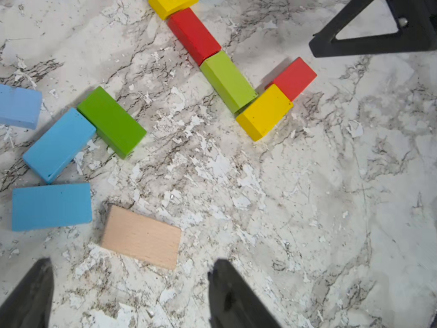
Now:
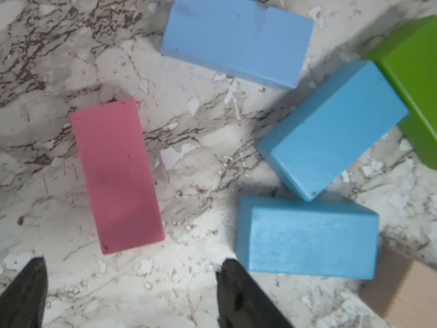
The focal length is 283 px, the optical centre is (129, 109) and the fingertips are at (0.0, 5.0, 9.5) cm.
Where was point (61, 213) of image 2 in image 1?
out of view
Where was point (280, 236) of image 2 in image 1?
[30, 203]
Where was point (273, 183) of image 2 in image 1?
[36, 181]
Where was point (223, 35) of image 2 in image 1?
out of view
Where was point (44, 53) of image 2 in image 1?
out of view
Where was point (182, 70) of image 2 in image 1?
out of view
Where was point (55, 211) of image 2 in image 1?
out of view
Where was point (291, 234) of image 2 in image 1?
[37, 201]
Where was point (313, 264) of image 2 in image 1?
[54, 218]
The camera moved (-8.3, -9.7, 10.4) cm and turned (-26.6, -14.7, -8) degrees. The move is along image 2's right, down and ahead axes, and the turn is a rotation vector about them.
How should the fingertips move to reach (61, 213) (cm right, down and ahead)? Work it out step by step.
In image 1: out of view, so can't triangulate
Estimated depth: about 13.8 cm
Right of the camera: about -3.3 cm
Down from the camera: about 4.7 cm
Offset = (right, down, depth) - fingertips = (-3.3, 4.7, 13.8) - (0.0, 5.0, 9.5) = (-3.3, -0.3, 4.3) cm
If I closed now, would that point be between the fingertips? no
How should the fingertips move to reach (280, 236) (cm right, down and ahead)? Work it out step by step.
In image 1: (30, 203)
Lens distortion: small
Corrected for the turn = (30, 203) rotated by (26.6, 14.7, 8) degrees = (107, 58)
Shift in y = 58 - 236 = -178 px
Pixels from centre = 58 - 109 = -51 px
Depth = (focal length * move down - pixels from centre * move ahead) / shift = (283 * (-9.7) - (-51) * 10.4) / (-178) = (-2745.1 - (-530.4)) / (-178) = -2214.7 / (-178) = 12.4 cm
Right of the camera: about 6.5 cm
Down from the camera: about 5.2 cm
Offset = (right, down, depth) - fingertips = (6.5, 5.2, 12.4) - (0.0, 5.0, 9.5) = (6.5, 0.2, 2.9) cm
If I closed now, would that point be between the fingertips? no
